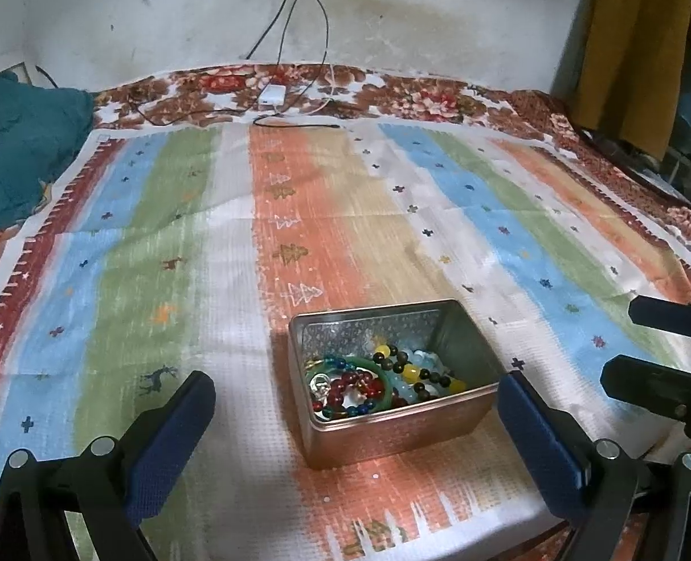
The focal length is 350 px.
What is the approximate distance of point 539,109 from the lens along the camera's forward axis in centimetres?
105.6

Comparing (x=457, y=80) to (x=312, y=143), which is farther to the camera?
(x=457, y=80)

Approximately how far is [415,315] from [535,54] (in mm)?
1429

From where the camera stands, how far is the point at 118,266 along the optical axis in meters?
0.349

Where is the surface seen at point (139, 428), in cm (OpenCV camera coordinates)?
(-5.5, 3.9, 7.5)

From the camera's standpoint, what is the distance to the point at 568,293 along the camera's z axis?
1.342 ft

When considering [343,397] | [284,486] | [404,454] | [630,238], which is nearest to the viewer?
[284,486]

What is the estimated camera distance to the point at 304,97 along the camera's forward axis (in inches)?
34.60

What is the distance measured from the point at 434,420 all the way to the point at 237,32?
3.732 feet

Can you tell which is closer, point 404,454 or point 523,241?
point 404,454

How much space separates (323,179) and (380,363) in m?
0.360

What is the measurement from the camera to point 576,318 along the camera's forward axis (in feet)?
1.209

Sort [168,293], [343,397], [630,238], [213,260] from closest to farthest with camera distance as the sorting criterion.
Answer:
[343,397] → [168,293] → [213,260] → [630,238]

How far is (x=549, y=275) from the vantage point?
0.437 metres

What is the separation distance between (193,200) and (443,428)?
17.16 inches

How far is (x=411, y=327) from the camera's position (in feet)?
0.951

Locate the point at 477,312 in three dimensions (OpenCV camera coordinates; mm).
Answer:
(142, 35, 358)

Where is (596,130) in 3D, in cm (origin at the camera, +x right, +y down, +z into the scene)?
(98.2, -59.1, 102.4)

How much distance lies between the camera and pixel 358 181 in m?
0.560

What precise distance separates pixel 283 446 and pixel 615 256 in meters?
0.633

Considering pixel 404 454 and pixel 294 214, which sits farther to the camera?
pixel 294 214

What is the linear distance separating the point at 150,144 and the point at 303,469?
0.689 m

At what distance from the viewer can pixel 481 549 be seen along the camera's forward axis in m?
0.177
